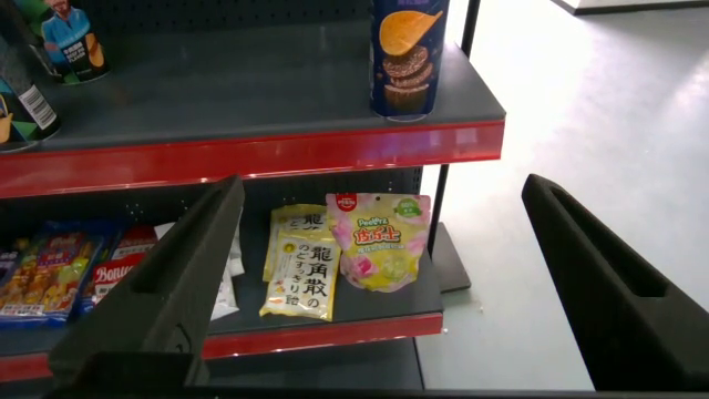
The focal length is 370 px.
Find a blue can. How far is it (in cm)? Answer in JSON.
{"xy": [407, 20], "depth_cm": 29.4}
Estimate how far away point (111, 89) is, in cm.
43.1
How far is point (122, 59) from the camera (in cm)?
49.5
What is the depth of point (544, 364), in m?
1.139
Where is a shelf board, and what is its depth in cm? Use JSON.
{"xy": [217, 104], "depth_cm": 39.6}
